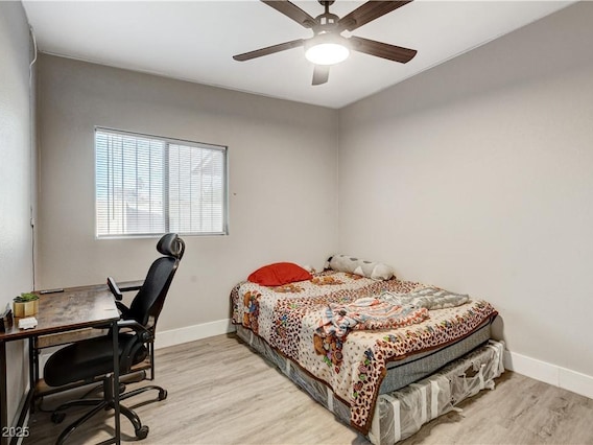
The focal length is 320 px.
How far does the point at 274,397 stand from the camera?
2.41 meters

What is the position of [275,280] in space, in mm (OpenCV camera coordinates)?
(-238, 655, 3648)

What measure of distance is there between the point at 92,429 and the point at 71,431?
0.51 ft

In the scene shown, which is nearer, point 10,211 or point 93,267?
point 10,211

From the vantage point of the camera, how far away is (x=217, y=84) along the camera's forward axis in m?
3.61

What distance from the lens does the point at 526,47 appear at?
2571 mm

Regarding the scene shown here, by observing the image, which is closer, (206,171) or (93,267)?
(93,267)

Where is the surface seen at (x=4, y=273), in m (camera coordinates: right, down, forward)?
(-1.51, 0.26, 1.71)

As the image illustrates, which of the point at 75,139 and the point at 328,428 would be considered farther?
the point at 75,139

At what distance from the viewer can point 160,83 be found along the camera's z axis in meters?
3.36

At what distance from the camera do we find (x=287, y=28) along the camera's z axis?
2536 mm

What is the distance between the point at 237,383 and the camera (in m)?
2.61

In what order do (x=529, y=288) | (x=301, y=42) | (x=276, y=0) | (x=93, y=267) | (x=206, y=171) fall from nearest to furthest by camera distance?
(x=276, y=0), (x=301, y=42), (x=529, y=288), (x=93, y=267), (x=206, y=171)

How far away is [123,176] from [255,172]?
140 cm

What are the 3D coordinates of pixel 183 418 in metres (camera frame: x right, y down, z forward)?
(-0.75, 1.31, 2.17)

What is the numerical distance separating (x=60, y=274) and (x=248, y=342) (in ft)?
6.02

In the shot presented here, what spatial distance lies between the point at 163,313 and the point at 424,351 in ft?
8.36

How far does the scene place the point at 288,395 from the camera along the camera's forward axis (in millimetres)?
2434

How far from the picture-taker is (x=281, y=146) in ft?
13.5

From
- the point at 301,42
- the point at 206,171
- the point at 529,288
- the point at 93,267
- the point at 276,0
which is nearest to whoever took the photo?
the point at 276,0

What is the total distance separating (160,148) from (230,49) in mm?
1260

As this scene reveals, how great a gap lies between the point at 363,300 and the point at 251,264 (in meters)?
1.69

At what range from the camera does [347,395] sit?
202 centimetres
